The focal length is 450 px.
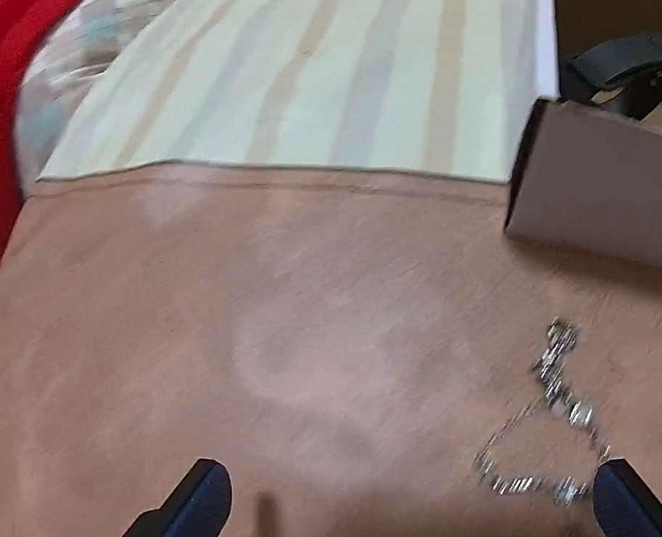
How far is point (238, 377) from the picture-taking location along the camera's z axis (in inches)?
6.08

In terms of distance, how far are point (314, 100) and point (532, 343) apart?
6.01 inches

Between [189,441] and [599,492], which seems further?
[189,441]

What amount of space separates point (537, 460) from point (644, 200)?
0.093 meters

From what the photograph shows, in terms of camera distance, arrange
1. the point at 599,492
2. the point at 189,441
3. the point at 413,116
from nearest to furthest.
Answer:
1. the point at 599,492
2. the point at 189,441
3. the point at 413,116

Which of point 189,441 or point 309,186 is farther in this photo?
point 309,186

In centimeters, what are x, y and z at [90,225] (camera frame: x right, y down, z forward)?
(-12.3, -2.5, 20.3)

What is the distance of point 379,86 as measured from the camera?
211mm

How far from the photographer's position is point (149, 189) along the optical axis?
205 mm

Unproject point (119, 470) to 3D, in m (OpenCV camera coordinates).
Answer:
(-0.085, 0.072, 0.146)

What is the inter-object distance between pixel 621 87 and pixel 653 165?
0.057m

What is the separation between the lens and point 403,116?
0.198 metres

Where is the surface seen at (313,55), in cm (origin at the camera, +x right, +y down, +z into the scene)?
(-1.4, -12.0, 23.2)

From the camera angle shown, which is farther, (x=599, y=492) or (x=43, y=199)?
(x=43, y=199)

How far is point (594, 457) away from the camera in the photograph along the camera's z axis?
0.391ft

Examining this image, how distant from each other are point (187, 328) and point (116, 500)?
0.073 m

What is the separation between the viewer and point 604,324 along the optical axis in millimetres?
139

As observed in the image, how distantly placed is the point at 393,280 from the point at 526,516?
94 mm

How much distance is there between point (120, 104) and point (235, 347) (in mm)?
187

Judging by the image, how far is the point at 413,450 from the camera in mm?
132

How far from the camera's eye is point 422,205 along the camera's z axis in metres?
0.174

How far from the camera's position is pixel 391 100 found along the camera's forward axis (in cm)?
20.4

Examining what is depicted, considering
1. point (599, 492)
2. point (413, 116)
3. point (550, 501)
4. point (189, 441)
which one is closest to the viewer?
point (599, 492)
